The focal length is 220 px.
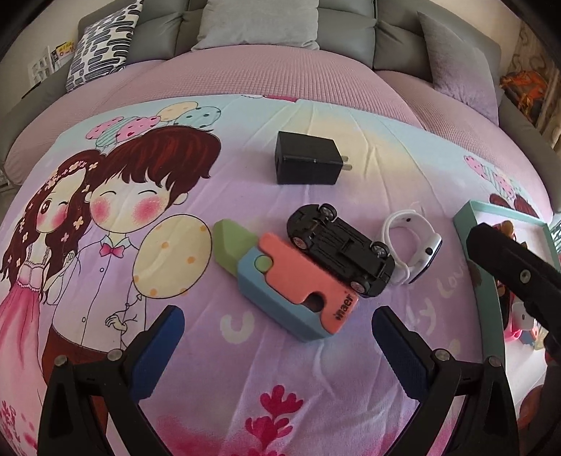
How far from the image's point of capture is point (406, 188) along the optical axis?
196 mm

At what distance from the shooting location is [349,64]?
1.631 ft

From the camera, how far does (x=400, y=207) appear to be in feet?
0.595

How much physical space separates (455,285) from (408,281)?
0.065 m

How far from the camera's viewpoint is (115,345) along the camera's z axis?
0.101 m

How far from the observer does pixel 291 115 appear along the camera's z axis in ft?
0.813

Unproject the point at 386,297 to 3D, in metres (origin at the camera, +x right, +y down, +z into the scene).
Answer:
(0.074, 0.047, 0.137)

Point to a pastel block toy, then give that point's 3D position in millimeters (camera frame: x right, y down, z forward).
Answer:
(285, 284), at (3, 32, 121)

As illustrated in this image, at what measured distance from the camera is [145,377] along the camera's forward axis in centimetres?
5.7

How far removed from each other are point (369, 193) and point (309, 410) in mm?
173

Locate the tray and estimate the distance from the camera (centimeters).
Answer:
[463,223], 16.1 centimeters

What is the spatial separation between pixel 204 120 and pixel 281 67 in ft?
0.918

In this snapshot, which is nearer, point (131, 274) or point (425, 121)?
point (131, 274)

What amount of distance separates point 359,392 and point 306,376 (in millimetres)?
36

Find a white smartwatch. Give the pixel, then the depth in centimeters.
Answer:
(411, 246), 16.0 centimeters

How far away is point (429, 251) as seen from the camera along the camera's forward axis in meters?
0.123

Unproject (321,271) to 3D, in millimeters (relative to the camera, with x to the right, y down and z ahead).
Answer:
(24, 25, 125)

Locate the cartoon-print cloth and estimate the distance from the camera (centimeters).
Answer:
(241, 375), 10.4 centimeters

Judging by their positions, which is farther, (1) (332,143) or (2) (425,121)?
(2) (425,121)

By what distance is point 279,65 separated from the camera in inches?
15.48

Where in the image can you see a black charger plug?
[308,163]

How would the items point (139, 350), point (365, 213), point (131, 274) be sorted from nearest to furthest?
point (139, 350), point (131, 274), point (365, 213)

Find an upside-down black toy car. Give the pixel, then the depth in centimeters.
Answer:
[341,250], 13.0 centimeters
